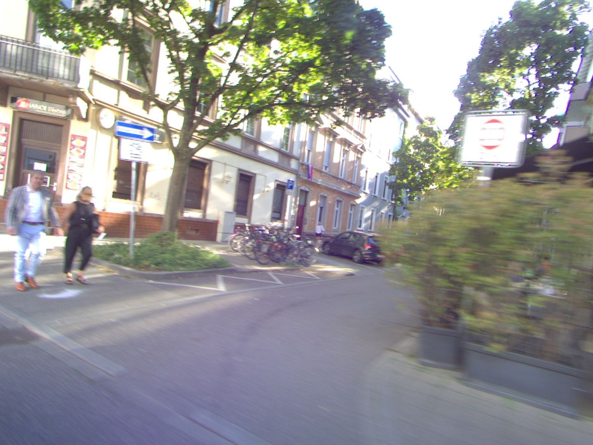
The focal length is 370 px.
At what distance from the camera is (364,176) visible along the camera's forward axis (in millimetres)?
31766

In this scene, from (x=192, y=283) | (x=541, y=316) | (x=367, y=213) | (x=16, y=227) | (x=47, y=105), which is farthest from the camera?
(x=367, y=213)

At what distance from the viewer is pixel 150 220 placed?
13822mm

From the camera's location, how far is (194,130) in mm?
9993

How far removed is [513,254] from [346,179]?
24939 mm

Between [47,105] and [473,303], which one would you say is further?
[47,105]

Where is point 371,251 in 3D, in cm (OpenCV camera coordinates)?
(351, 129, 1700)

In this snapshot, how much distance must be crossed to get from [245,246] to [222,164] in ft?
20.3

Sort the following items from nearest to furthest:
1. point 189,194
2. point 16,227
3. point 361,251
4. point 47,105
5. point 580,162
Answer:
point 16,227, point 580,162, point 47,105, point 189,194, point 361,251

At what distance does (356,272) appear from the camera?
46.3 ft

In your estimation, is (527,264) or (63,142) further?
(63,142)

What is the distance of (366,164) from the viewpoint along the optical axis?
30.9 m

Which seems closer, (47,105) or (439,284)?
(439,284)

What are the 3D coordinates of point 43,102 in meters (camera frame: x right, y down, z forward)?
(-7.70, -3.50, 11.50)

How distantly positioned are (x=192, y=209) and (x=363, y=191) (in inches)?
713

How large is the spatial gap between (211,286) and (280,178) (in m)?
13.6

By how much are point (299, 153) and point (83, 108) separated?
12575mm

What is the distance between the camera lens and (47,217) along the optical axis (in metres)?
5.80

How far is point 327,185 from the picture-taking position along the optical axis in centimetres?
2505

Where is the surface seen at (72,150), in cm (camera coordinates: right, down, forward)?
(-699, -216, 1170)

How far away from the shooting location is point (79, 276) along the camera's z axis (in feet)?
20.6

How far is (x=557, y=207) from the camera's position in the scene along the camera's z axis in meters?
3.57

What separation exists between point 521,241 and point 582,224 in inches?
21.4
